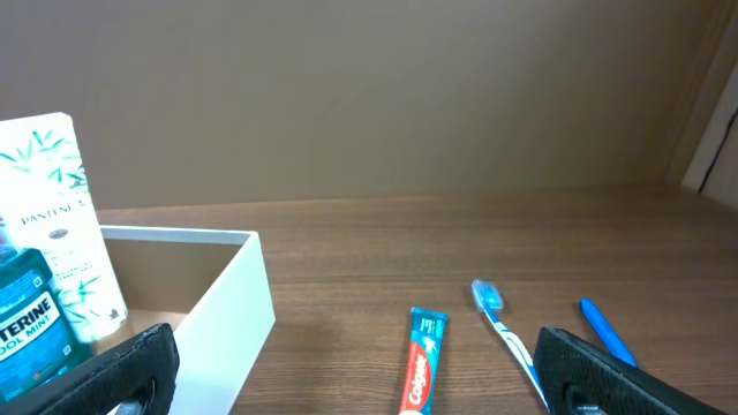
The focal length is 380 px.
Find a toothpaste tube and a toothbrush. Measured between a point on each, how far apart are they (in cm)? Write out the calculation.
Toothpaste tube: pixel (429, 321), depth ≈ 34.8 cm
Toothbrush: pixel (488, 299), depth ≈ 37.2 cm
Gap across the image ≈ 6.4 cm
Depth gap = 37.2 − 34.8 = 2.4 cm
Distance = √(gap across the image² + depth gap²) = √(6.4² + 2.4²) = 6.8 cm
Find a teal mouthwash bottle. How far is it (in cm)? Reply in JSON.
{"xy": [42, 351], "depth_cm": 26.3}
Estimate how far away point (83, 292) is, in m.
0.300
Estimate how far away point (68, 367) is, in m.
0.286
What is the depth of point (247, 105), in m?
0.559
